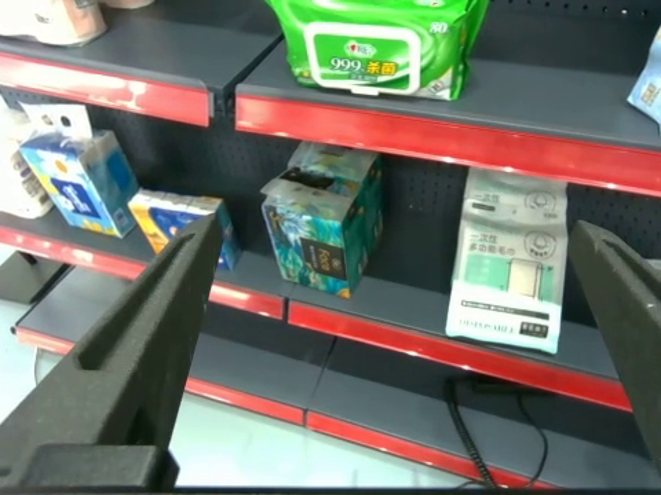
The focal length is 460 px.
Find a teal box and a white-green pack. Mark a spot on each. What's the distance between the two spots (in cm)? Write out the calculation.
Teal box: at (81, 169), depth ≈ 74.3 cm
White-green pack: at (507, 286), depth ≈ 70.8 cm
Offset across the image ≈ 71.4 cm
Depth offset = 74.3 − 70.8 = 3.5 cm
Total distance = √(offset across the image² + depth offset²) = √(71.4² + 3.5²) = 71.5 cm
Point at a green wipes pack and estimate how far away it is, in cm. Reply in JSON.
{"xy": [372, 47], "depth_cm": 42.8}
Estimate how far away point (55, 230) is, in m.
0.871
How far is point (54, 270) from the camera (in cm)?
137.9
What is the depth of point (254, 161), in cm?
85.0
